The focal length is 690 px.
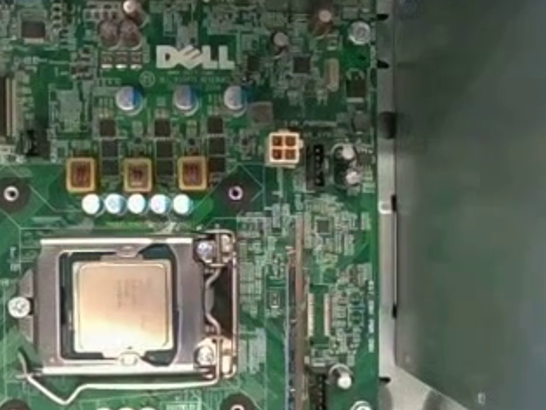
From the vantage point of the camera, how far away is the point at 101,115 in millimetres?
233

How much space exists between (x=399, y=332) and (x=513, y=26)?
0.120 m

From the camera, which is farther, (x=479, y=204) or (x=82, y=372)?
(x=82, y=372)

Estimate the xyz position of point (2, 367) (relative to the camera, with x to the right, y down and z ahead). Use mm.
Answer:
(-90, 54, 224)

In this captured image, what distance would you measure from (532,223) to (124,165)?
0.432 feet

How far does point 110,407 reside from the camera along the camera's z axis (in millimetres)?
228

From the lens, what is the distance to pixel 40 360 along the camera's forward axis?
0.225 metres

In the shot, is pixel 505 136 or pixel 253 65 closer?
pixel 505 136

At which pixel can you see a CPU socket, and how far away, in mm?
(122,306), 225 mm

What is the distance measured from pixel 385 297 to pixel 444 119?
0.245 feet

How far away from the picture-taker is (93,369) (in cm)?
22.3

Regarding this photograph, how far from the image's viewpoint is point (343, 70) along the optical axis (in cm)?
24.4

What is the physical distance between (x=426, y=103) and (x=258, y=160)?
0.192 feet

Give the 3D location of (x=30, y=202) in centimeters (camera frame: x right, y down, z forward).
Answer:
(-8.1, -0.1, 22.8)

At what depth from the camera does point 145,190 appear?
0.741 ft

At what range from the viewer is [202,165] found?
0.231m

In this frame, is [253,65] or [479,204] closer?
[479,204]

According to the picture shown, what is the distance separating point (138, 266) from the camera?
22.6cm

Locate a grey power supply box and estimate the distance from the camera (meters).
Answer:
[532, 139], 0.151 meters

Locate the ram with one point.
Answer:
[298, 348]
